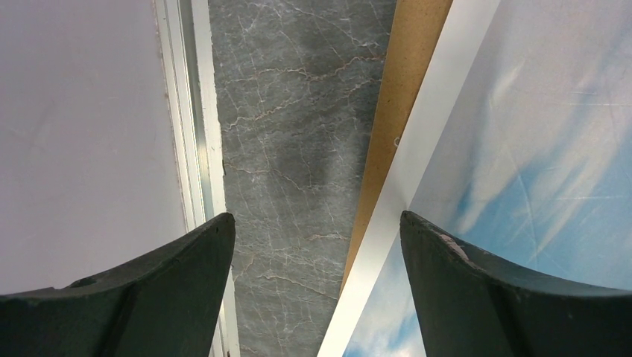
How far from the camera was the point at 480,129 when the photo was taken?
0.413 ft

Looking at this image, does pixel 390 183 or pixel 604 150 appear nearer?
pixel 604 150

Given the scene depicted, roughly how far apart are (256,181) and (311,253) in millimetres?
52

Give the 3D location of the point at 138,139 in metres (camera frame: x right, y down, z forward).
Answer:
(-0.133, -0.029, 0.235)

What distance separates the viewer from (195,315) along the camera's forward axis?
0.10 metres

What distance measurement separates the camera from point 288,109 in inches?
6.23

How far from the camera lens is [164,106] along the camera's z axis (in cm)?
25.0

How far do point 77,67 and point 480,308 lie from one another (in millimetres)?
231

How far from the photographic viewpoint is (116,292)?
0.210 feet

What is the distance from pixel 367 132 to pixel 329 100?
2.3cm

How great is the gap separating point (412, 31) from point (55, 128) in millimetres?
196

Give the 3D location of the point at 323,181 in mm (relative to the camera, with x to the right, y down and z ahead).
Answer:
(2, 1, 165)

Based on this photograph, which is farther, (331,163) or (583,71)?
(331,163)

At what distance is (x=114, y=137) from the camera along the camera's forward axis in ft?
0.71

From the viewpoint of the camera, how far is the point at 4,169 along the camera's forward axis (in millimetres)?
162

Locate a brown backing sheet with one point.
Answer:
[402,97]

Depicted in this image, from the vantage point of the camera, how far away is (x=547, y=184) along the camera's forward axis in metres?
0.12

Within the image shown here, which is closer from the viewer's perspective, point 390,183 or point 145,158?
point 390,183
